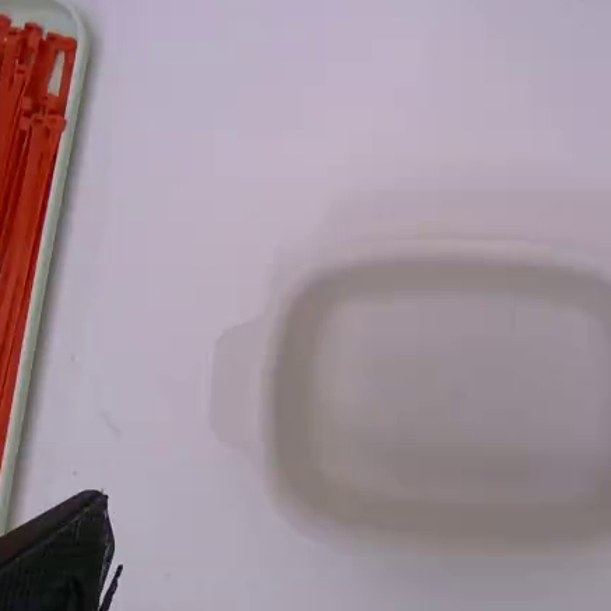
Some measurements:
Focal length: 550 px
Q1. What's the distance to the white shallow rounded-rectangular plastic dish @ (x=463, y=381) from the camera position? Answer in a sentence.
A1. From the lens, the white shallow rounded-rectangular plastic dish @ (x=463, y=381) is about 29.2cm away.

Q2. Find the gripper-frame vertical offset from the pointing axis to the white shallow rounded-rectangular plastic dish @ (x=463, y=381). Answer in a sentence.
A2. The up/down offset of the white shallow rounded-rectangular plastic dish @ (x=463, y=381) from the tool axis, in the gripper's own frame, is 8.6cm down.

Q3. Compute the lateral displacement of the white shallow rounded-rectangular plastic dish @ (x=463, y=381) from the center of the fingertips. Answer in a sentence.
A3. For the fingers to line up with the white shallow rounded-rectangular plastic dish @ (x=463, y=381), the hand should shift 4.6cm right.

